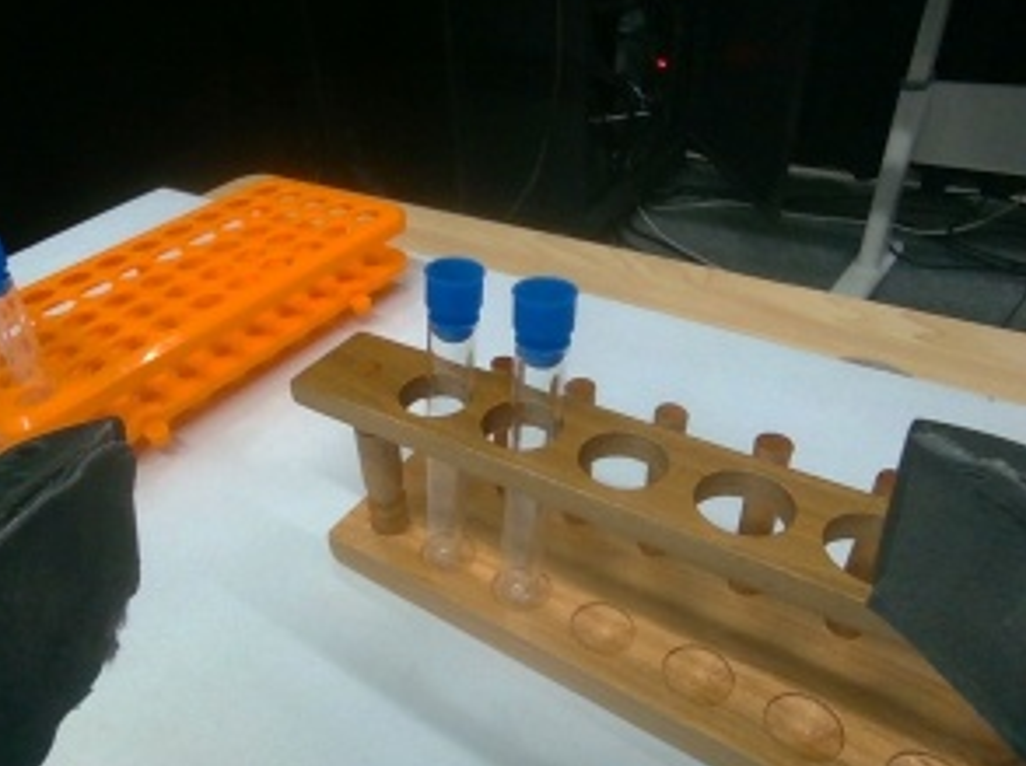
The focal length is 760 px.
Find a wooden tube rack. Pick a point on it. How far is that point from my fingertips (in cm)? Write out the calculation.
Where the fingertips would meet: at (485, 462), depth ≈ 11.2 cm
Wooden tube rack: at (702, 624), depth ≈ 23.4 cm
Forward = object depth - fingertip depth = 23.4 - 11.2 = 12.2 cm
Right of the fingertips ≈ 7.7 cm
Down from the fingertips ≈ 5.9 cm
Straight-line distance = sqrt(forward^2 + right^2 + down^2) = sqrt(12.2^2 + 7.7^2 + 5.9^2) = 15.6 cm
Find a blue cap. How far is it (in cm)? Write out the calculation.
Location: (456, 274)
Edge pixels: (455, 260), (455, 341)
Size in pixels = 341 - 260 = 81 px
True size ≈ 2.2 cm
Depth = focal length * true size / size in pixels = 760 * 2.2 / 81 = 20.6 cm
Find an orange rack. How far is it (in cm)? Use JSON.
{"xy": [173, 313], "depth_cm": 36.5}
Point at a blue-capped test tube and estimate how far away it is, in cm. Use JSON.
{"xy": [544, 292], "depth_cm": 18.9}
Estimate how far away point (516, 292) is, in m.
0.190
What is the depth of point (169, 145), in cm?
140.5
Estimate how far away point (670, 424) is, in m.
0.224
